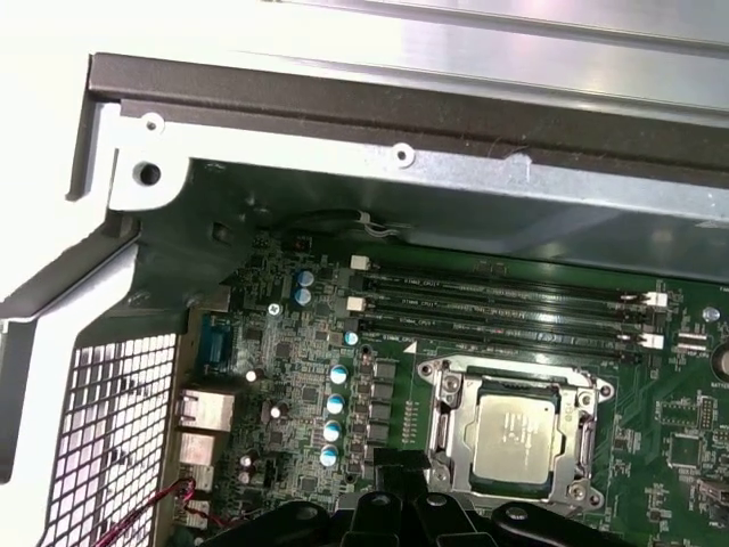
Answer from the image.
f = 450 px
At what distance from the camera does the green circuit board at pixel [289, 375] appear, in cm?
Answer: Roughly 23.4 centimetres.
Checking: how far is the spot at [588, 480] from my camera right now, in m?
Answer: Roughly 0.226 metres.
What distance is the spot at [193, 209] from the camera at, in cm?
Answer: Roughly 12.7 centimetres.
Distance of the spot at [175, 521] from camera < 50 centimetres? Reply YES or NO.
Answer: YES.
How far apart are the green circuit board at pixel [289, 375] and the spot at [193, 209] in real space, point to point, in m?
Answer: Roughly 0.127 metres.
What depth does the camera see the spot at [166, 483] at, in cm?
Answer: Roughly 20.1 centimetres.
